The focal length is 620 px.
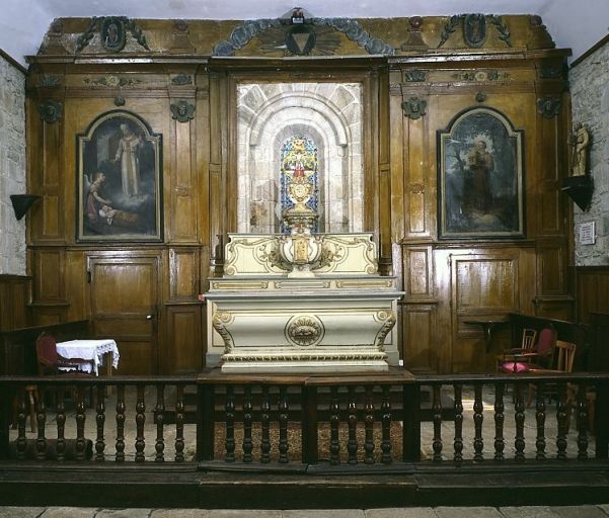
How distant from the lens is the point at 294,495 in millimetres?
3645

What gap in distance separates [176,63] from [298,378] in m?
6.19

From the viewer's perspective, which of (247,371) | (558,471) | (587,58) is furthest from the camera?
(587,58)

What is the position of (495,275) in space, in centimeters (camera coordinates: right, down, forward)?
(267, 23, 874)

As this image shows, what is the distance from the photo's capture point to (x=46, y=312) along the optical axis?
864 cm

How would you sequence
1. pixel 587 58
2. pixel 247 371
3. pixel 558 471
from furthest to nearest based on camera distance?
pixel 587 58
pixel 247 371
pixel 558 471

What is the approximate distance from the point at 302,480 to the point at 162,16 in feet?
23.9

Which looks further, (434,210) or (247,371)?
(434,210)

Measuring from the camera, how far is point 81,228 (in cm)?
872

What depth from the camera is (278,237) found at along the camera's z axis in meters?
7.67

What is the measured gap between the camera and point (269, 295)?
6.61 meters

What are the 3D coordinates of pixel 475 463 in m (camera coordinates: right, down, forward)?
(1.06, 1.27, 3.84)

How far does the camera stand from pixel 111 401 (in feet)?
24.5

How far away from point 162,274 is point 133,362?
1.30 meters

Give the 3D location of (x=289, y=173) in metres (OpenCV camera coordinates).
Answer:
(-0.23, -1.30, 9.44)

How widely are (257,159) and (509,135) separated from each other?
11.9 ft

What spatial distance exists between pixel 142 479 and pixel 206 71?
6.51m

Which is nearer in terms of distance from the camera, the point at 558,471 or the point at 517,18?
the point at 558,471

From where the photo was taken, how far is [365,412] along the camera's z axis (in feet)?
12.9

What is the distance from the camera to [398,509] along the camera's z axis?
362 cm

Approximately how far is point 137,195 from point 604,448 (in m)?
6.76

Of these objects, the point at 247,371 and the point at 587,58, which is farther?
the point at 587,58

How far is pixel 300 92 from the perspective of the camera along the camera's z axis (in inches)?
361
